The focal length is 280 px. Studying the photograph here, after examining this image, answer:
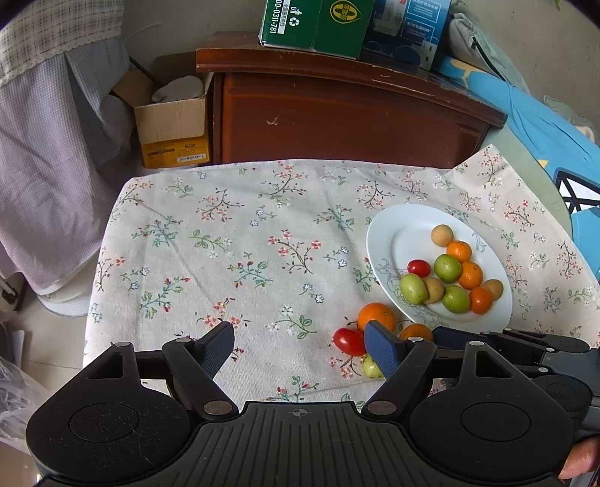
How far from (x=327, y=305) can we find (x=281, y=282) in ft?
0.156

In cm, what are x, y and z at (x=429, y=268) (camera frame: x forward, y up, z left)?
(27.4, -1.0, -13.5)

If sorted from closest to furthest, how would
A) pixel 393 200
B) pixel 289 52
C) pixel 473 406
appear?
pixel 473 406
pixel 289 52
pixel 393 200

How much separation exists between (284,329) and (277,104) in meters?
0.262

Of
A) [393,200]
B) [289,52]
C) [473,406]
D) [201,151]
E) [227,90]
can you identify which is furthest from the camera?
[201,151]

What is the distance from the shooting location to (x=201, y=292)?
238mm

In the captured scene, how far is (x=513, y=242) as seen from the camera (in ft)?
1.203

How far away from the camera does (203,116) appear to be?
1.322ft

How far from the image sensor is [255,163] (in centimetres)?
36.2

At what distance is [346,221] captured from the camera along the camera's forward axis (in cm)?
33.0

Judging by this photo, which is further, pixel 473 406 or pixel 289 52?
pixel 289 52

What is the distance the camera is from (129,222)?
27.0cm

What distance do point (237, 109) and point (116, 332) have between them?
279mm

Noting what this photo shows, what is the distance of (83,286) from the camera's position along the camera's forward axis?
457 millimetres

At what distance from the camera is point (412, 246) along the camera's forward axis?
0.315 metres

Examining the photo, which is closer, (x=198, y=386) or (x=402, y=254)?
(x=198, y=386)

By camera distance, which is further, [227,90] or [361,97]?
[361,97]

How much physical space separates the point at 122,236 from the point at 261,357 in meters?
0.196

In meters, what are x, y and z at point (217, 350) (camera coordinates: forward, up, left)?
(0.116, -0.040, 0.037)

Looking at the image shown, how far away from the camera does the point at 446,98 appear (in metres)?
0.314

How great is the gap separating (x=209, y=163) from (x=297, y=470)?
1.751 ft

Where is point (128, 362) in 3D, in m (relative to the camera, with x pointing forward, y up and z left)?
(0.074, -0.034, 0.056)

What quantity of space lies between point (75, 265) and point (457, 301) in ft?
1.981
